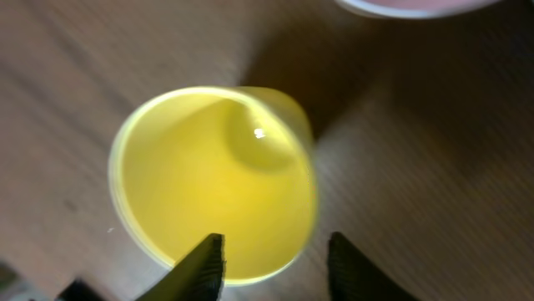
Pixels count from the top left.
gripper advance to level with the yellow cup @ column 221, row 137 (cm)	7
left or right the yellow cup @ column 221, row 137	left
